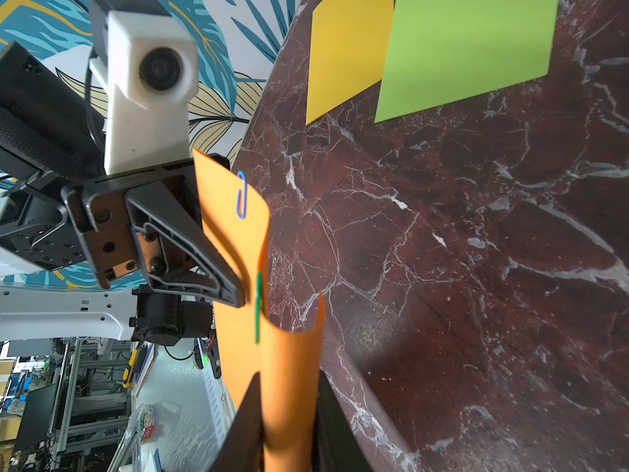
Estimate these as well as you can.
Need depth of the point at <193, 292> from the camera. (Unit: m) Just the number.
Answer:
0.151
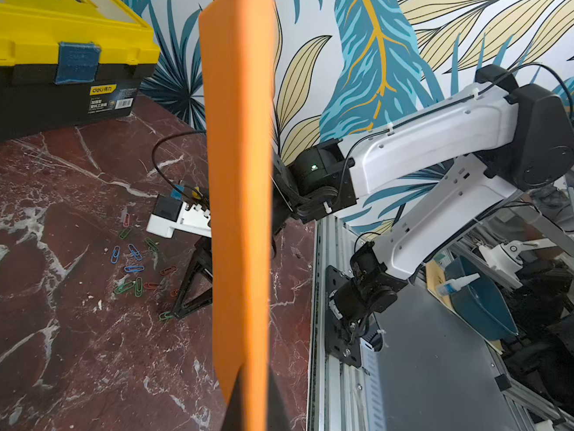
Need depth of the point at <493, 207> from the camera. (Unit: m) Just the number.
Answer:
0.428
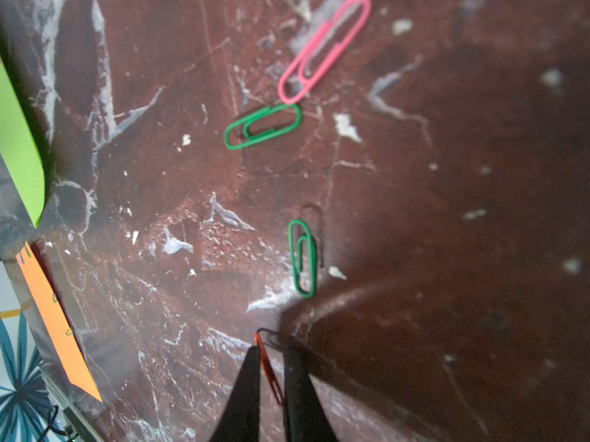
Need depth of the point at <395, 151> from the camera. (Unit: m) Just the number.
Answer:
0.063
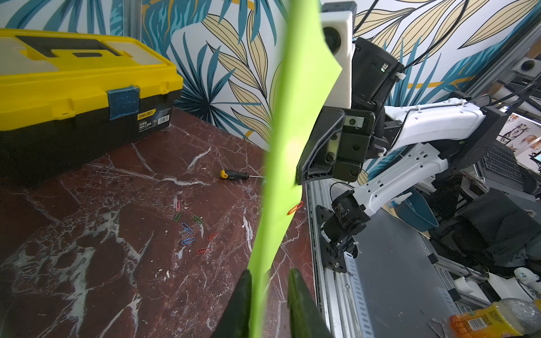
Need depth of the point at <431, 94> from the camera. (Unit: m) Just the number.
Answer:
0.628
